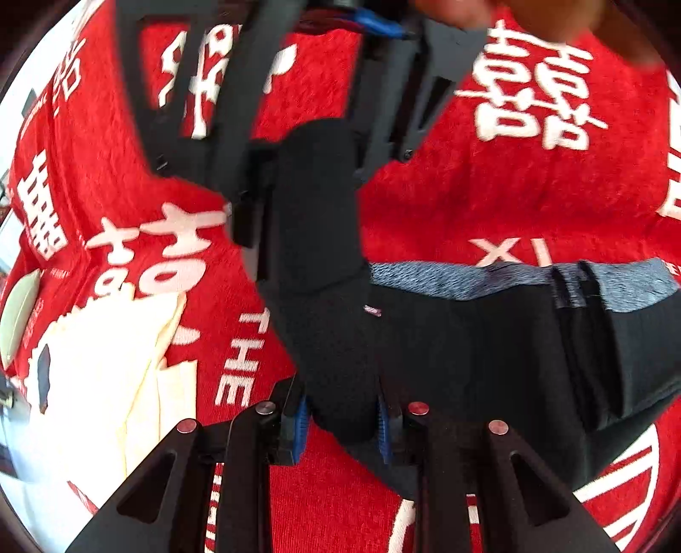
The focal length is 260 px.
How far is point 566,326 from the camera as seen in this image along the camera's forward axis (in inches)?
6.30

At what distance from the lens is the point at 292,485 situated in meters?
0.150

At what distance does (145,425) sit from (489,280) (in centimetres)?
34.3

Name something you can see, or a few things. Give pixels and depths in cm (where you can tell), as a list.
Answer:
- red cloth [532, 192]: 21.5 cm
- black pants [468, 340]: 19.3 cm
- crumpled cream garment [107, 383]

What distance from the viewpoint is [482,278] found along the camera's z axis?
211 millimetres

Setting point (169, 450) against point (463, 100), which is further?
point (463, 100)

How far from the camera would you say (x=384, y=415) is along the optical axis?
0.079m

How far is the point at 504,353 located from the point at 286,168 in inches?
7.79

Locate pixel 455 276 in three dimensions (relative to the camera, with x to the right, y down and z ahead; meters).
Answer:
(0.097, -0.011, 0.213)

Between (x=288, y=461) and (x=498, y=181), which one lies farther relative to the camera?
(x=498, y=181)

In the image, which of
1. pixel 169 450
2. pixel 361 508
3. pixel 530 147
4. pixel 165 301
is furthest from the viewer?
pixel 165 301

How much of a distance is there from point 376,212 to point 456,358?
0.558 ft

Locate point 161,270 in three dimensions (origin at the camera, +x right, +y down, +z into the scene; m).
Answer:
(-0.257, -0.027, 0.307)

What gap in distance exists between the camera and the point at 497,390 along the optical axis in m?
0.159

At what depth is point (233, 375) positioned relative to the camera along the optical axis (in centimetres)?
20.2

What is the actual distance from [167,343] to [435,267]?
270 mm

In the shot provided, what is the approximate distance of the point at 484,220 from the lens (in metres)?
0.260

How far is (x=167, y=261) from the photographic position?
0.317 m
